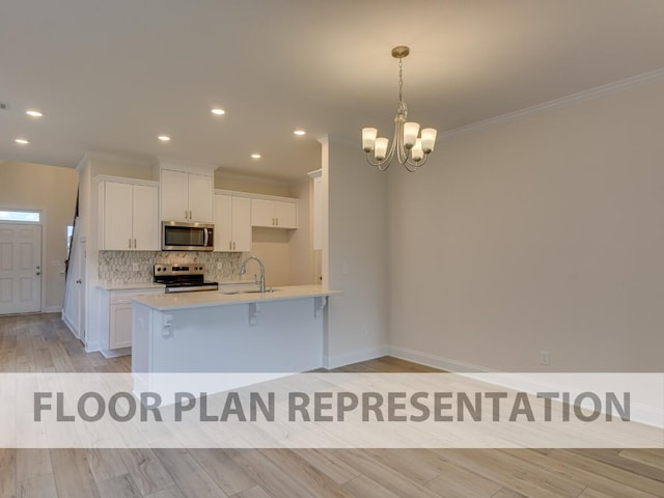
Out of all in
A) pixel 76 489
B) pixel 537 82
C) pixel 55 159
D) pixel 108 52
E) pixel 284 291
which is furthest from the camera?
pixel 55 159

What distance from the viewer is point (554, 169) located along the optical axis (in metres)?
3.42

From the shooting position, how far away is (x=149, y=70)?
279 cm

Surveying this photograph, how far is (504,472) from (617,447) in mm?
942

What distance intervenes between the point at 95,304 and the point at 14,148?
2231mm

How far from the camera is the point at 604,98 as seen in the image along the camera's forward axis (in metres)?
3.13

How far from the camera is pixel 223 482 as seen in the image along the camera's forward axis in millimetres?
2158

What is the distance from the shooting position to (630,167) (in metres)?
3.01

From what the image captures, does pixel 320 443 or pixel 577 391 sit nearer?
pixel 320 443

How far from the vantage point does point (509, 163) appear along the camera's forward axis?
3732 mm

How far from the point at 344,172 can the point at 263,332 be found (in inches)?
81.5

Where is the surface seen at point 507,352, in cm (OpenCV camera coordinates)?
(175, 103, 371)

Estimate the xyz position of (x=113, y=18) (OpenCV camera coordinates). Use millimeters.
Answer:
(-1277, -1350, 2180)

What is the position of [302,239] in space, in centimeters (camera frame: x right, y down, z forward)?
(-54, -18, 675)

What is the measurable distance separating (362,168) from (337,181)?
457mm

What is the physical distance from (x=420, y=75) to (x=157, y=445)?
3321mm

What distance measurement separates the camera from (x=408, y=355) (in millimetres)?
4633

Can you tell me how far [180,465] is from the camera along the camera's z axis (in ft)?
7.66

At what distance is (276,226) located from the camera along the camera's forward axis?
6.57m

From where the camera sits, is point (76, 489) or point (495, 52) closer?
point (76, 489)

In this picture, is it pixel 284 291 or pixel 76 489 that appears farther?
pixel 284 291

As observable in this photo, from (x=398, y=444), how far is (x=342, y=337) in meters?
1.93

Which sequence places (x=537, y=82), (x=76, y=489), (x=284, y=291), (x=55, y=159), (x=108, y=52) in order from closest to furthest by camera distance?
1. (x=76, y=489)
2. (x=108, y=52)
3. (x=537, y=82)
4. (x=284, y=291)
5. (x=55, y=159)
